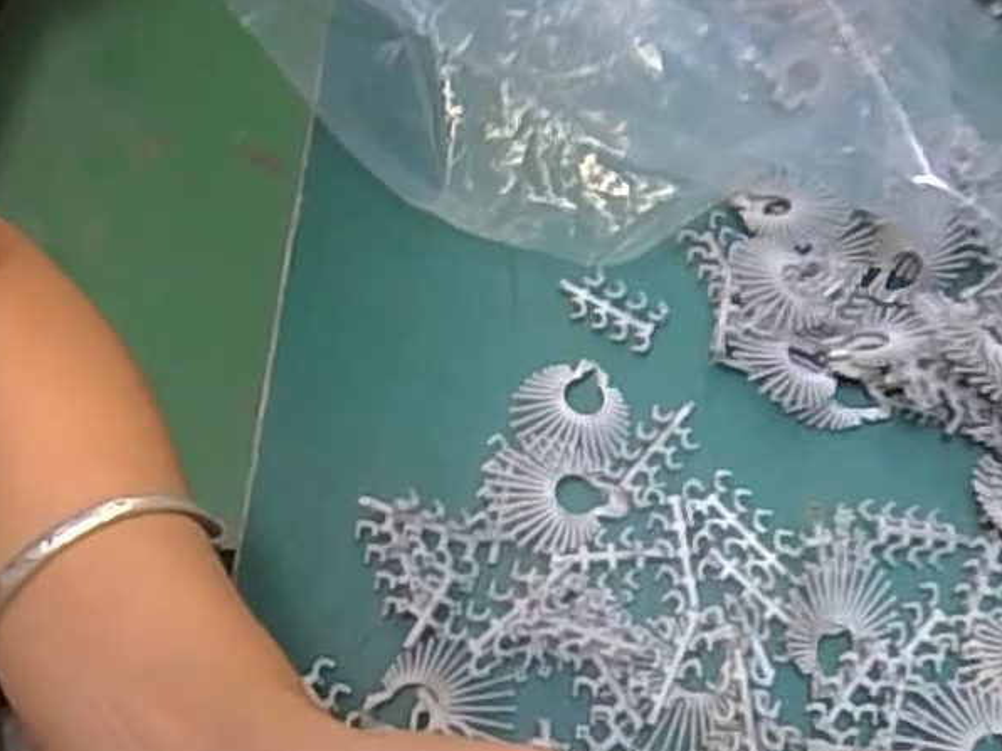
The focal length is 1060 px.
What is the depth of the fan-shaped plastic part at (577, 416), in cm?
36.4
